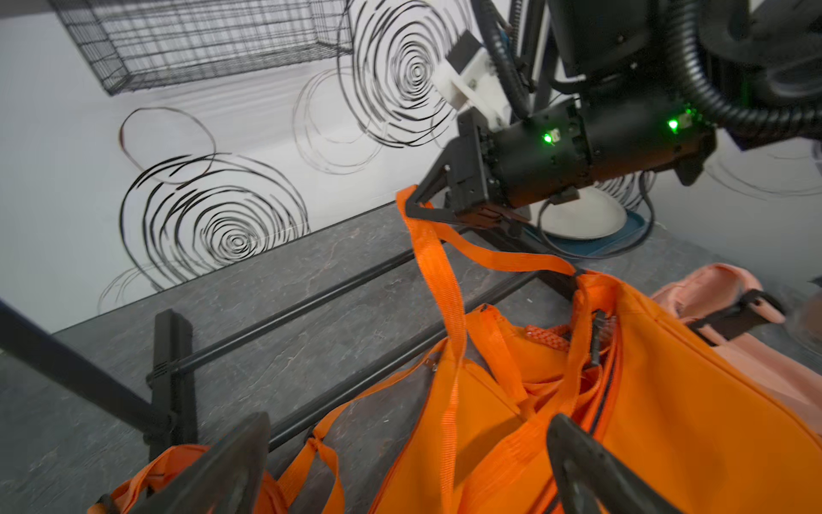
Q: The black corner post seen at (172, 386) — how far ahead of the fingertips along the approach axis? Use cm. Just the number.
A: 18.8
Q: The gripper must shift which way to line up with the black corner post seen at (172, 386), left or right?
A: left
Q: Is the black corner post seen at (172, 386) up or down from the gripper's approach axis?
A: down
